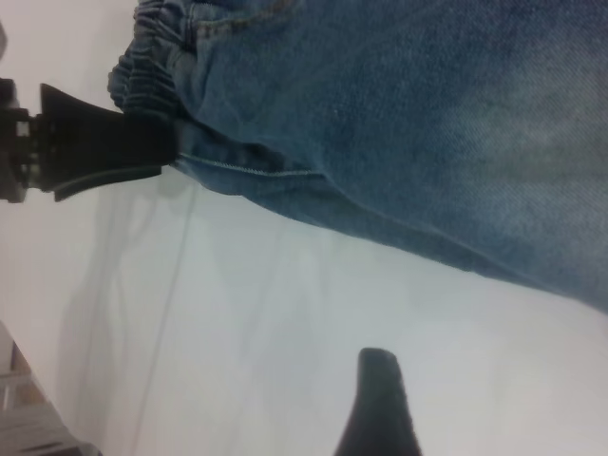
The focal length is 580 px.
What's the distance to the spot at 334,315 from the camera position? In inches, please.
I'd say 13.1 inches.

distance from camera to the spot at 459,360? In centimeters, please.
It's roughly 27.4 centimeters from the lens.

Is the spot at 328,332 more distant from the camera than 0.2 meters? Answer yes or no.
yes

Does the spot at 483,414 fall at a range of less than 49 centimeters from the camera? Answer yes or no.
yes

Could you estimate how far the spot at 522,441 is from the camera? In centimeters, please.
25.2 centimeters or so.

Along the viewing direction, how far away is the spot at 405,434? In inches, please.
Its depth is about 3.6 inches.

